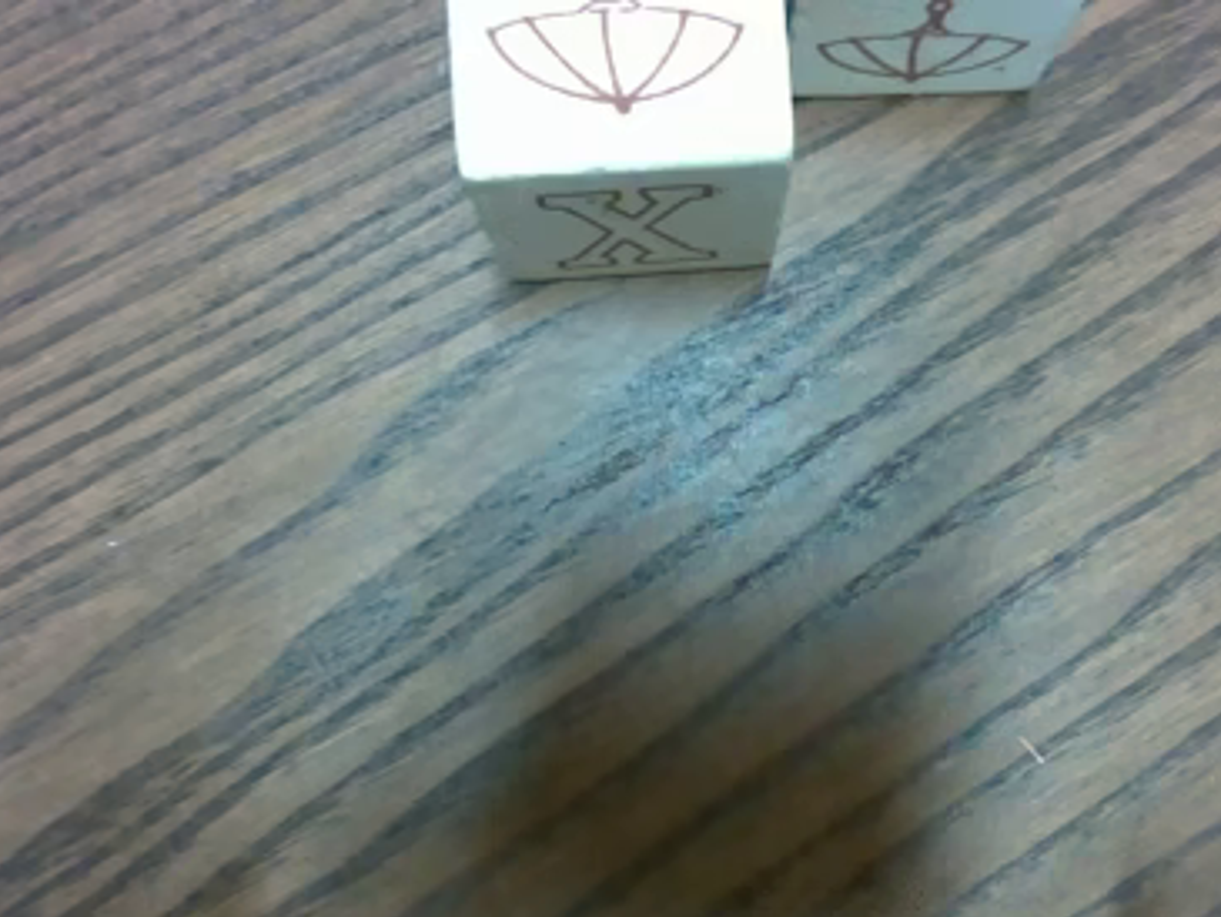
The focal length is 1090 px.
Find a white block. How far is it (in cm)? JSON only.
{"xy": [617, 95], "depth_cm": 9.4}
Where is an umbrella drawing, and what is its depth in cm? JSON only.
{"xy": [914, 65], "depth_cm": 11.7}
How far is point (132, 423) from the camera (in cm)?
12.1
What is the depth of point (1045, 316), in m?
0.125
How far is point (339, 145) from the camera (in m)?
0.123
